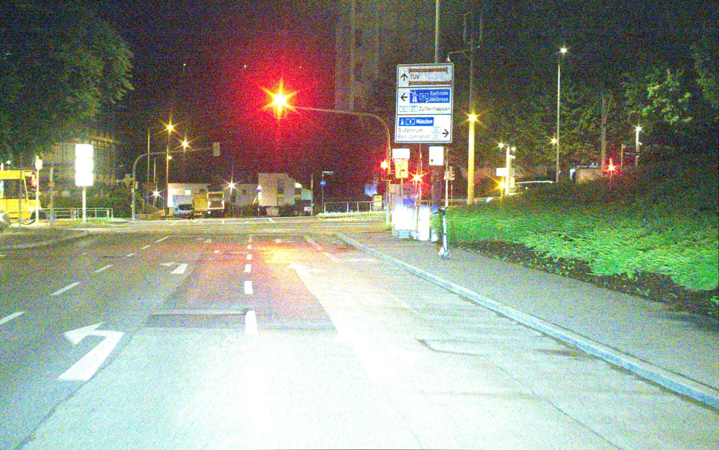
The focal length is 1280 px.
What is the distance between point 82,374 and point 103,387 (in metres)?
0.77

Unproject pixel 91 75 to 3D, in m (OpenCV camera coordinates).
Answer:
(-8.00, -4.32, 38.58)

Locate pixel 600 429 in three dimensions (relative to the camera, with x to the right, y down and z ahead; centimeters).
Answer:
(167, 143, 883)

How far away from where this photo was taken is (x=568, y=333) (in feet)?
49.5

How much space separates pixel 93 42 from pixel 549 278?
2066 centimetres

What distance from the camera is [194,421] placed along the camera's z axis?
28.5 feet

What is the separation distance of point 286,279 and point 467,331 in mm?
8401

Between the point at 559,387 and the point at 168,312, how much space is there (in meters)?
6.93

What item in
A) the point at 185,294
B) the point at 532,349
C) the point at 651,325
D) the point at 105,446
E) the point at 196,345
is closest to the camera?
the point at 105,446

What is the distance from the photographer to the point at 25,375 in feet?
34.8

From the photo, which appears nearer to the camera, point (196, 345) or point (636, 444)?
point (636, 444)

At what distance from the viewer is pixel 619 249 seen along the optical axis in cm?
2321

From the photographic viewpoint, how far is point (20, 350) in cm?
1231

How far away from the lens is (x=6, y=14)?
40042 mm

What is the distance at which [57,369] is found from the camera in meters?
11.0

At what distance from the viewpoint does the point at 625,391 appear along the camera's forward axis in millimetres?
10724

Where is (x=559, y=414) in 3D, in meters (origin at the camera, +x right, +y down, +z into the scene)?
(1.48, 1.41, 9.40)

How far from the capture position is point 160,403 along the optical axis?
9.34m

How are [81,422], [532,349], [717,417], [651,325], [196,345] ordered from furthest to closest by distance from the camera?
[651,325] > [532,349] > [196,345] > [717,417] > [81,422]

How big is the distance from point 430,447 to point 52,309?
9614mm

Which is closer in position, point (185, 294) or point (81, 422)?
point (81, 422)

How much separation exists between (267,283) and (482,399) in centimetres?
1247

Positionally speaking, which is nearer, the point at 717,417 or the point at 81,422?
the point at 81,422
